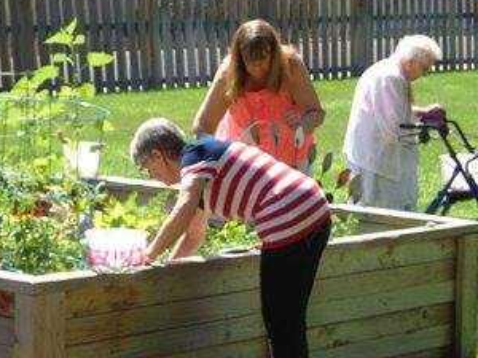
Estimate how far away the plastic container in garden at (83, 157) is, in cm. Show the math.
Edges: (62, 148), (103, 148)
Physical size ≈ 17.7 cm
Size in the image = 103 - 62 = 41 px
Focal length ≈ 1730 px
Depth = focal length × physical size / size in the image = 1730 × 17.7 / 41 = 746.9 cm
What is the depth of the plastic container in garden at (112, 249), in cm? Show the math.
Edges: (85, 243), (148, 243)
Physical size ≈ 22.1 cm
Size in the image = 148 - 85 = 63 px
Depth = focal length × physical size / size in the image = 1730 × 22.1 / 63 = 606.9 cm
